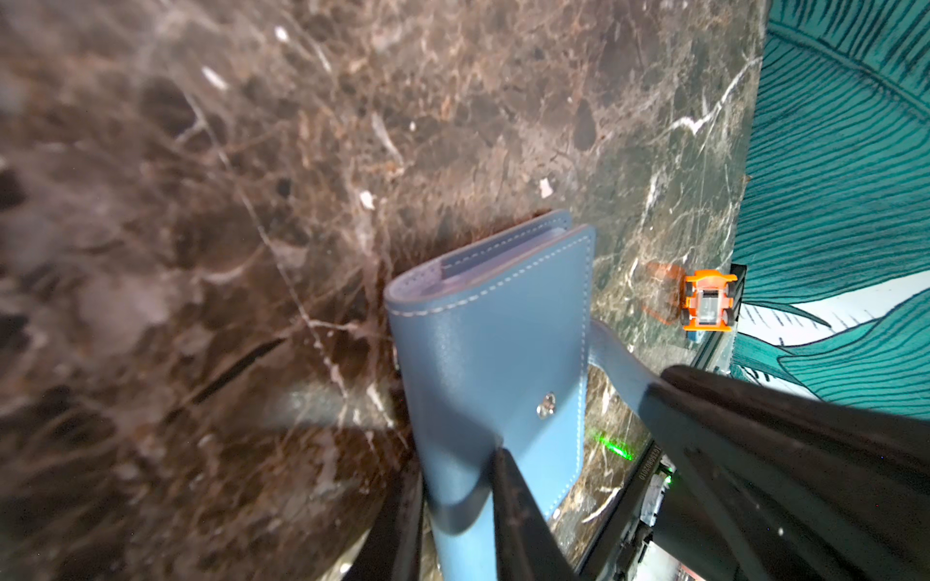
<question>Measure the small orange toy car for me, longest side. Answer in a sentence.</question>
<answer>It comes to about 4.4 centimetres.</answer>
